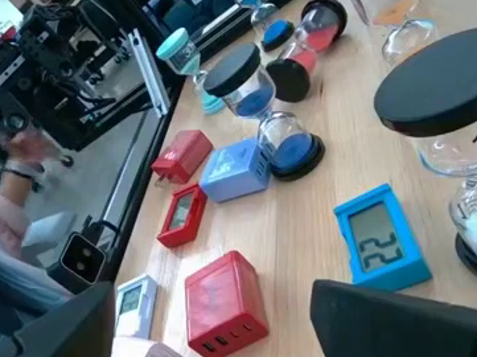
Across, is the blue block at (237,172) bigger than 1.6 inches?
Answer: Yes.
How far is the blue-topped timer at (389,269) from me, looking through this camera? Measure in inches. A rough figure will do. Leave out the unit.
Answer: 8
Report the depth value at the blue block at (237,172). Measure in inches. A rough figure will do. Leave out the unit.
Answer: 14
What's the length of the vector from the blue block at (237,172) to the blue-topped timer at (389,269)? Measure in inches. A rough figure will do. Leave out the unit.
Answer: 6
